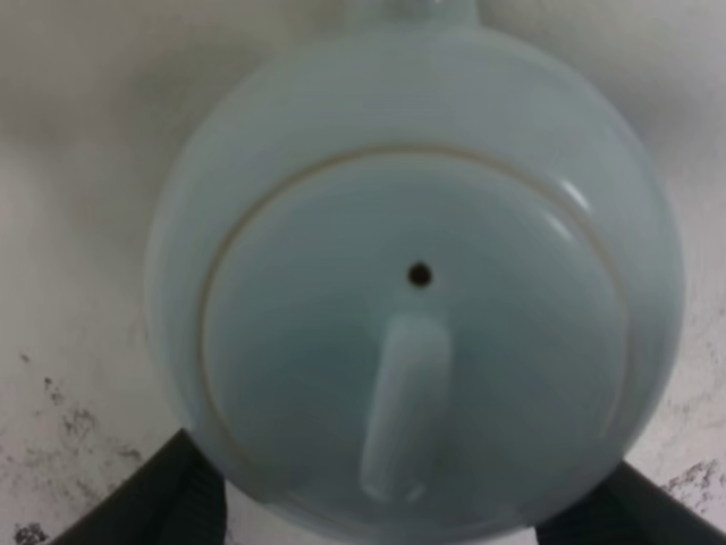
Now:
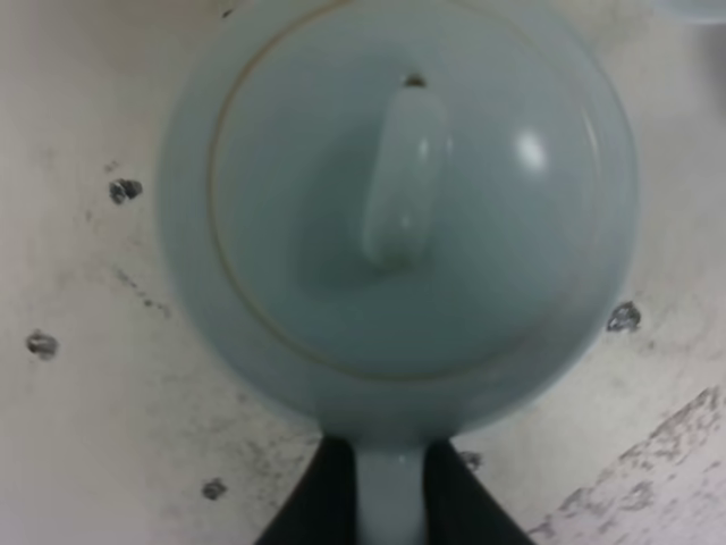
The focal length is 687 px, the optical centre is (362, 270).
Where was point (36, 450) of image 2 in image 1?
out of view
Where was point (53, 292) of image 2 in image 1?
out of view
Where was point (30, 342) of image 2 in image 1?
out of view
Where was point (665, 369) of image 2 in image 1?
[654, 433]
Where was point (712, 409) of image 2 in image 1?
[706, 486]
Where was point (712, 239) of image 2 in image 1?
out of view
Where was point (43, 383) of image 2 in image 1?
out of view
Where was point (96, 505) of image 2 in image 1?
out of view
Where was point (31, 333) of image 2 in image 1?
out of view
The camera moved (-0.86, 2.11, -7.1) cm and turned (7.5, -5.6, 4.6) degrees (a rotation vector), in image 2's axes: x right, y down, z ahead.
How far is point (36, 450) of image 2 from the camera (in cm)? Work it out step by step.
Same point in image 1: out of view, so can't triangulate
Depth by eye ≈ 25.7 cm
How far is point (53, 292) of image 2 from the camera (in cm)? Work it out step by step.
Same point in image 1: out of view, so can't triangulate
Depth by eye ≈ 24.2 cm
